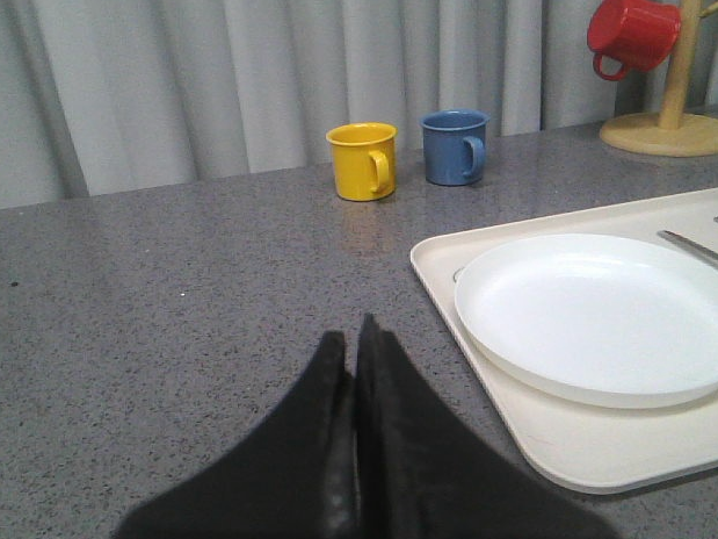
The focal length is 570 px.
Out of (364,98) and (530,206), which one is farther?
(364,98)

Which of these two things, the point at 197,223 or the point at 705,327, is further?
the point at 197,223

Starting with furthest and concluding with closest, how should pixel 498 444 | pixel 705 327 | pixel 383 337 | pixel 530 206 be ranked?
pixel 530 206
pixel 705 327
pixel 498 444
pixel 383 337

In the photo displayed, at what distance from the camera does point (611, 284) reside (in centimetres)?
43.2

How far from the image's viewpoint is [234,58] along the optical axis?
26.62 inches

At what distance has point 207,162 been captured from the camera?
0.741m

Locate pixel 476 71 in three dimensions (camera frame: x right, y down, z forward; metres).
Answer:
(0.154, -0.260, 0.738)

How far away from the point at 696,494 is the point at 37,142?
722mm

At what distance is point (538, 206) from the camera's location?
576 mm

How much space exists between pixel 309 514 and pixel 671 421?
31.2 cm

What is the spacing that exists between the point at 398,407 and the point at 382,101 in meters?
0.695

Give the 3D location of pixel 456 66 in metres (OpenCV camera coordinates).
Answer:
(0.125, -0.260, 0.722)

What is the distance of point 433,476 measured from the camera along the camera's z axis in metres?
0.069

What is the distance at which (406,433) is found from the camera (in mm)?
79

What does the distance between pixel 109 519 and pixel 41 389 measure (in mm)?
137

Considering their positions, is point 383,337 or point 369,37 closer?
point 383,337

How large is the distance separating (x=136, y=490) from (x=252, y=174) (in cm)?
49.6

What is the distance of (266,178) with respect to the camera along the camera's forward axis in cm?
72.3

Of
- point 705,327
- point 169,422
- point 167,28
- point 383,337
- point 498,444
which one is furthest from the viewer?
point 167,28

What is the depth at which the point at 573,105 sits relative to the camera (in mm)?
796

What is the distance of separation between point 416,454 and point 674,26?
694mm

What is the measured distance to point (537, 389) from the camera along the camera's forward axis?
13.47 inches

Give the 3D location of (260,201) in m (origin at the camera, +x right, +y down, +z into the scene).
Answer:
(-0.114, -0.079, 0.656)
